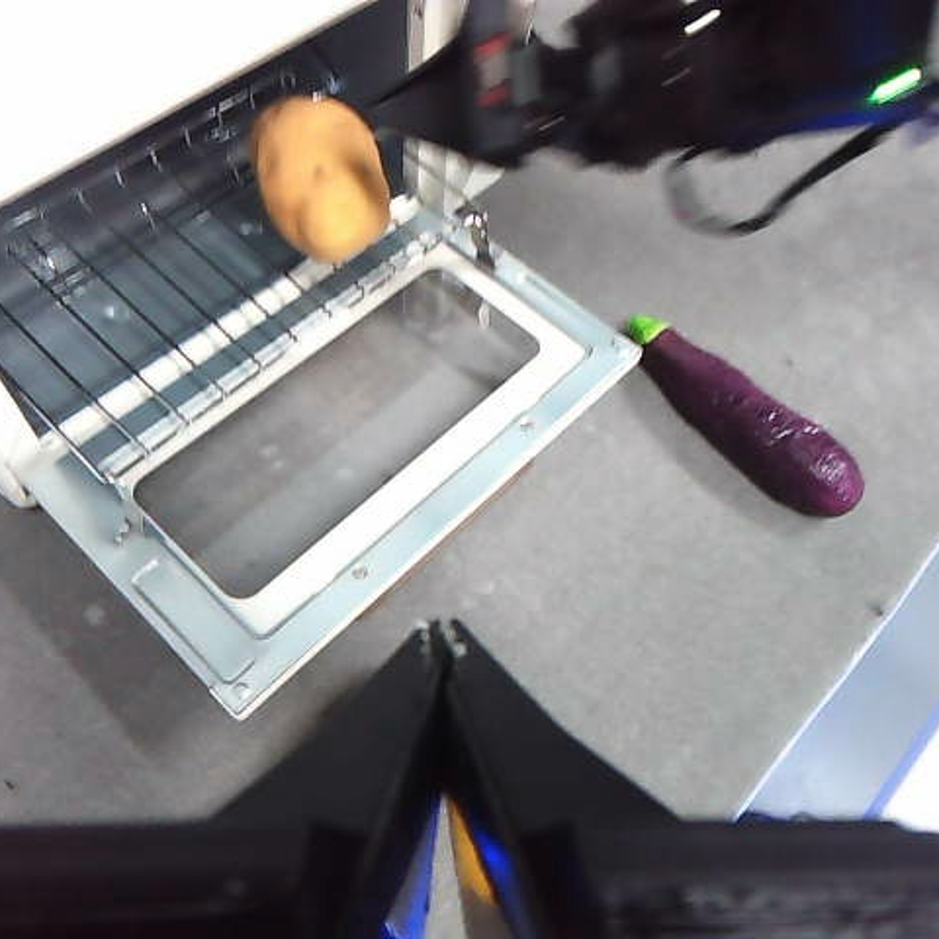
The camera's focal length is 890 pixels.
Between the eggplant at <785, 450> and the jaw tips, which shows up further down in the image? The jaw tips.
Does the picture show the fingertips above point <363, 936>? Yes.
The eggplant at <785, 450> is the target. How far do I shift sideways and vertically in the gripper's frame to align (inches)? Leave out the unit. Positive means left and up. (-7.3, -3.5)
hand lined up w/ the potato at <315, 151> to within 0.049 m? No.
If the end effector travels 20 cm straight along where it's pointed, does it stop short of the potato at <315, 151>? Yes.
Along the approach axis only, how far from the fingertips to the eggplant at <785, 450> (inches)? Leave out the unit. 13.9
